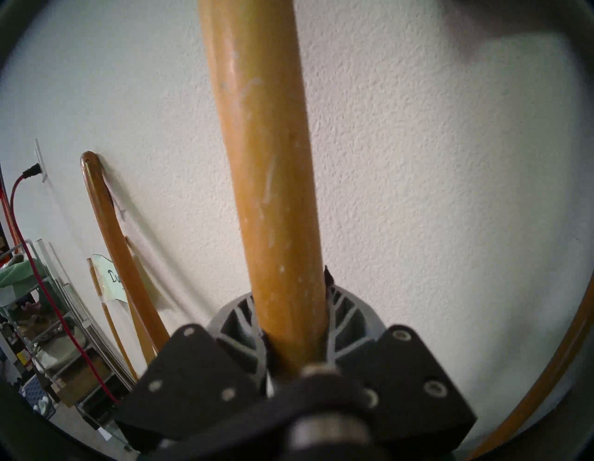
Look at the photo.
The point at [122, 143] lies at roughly 31.2cm from the camera.
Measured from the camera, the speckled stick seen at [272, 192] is 7.0cm away.
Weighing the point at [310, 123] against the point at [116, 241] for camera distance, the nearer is the point at [310, 123].
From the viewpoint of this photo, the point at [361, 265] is 25.7cm away.
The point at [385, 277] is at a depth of 25.2cm.
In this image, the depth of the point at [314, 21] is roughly 17.5cm.
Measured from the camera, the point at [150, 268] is 41.3cm away.
